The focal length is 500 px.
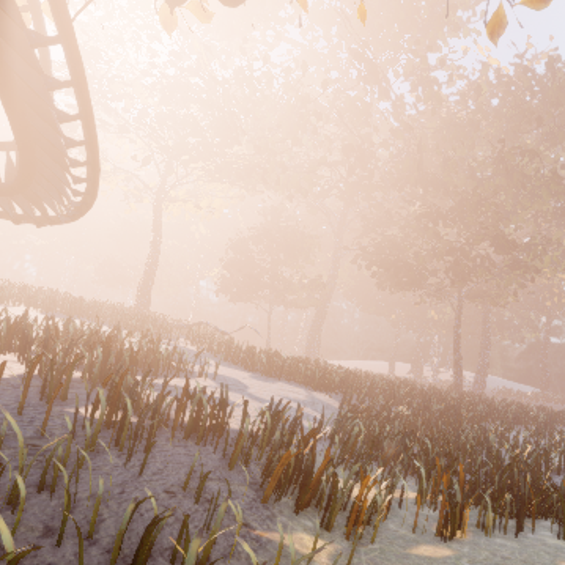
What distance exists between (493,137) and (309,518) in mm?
47228

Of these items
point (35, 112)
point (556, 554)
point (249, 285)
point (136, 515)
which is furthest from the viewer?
point (249, 285)

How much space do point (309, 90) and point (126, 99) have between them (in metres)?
26.3

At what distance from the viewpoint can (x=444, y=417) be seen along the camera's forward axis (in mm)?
23676

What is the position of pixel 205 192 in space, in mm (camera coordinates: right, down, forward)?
(-6011, -6889, 43951)

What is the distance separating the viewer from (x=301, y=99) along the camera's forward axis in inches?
1360

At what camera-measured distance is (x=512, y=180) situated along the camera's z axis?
4051 cm

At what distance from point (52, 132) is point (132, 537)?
24.8ft

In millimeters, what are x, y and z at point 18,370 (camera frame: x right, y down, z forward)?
(-6293, 2246, 12744)

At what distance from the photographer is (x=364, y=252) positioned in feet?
136

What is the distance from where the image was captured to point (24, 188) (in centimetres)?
1403

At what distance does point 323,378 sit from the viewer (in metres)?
24.8

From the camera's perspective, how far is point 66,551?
16.2 ft

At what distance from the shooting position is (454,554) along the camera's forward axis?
286 inches

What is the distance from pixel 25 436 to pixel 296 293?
130ft

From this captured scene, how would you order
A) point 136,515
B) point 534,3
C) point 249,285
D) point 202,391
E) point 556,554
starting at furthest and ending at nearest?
point 249,285 → point 202,391 → point 534,3 → point 556,554 → point 136,515

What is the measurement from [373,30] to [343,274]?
28346mm

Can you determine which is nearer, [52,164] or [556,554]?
[556,554]

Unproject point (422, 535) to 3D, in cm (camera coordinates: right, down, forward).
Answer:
(244, 443, 800)

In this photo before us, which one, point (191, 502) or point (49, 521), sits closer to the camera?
point (49, 521)

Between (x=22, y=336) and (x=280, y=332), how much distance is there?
182 feet

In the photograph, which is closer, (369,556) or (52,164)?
(369,556)

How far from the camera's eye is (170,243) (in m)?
65.5
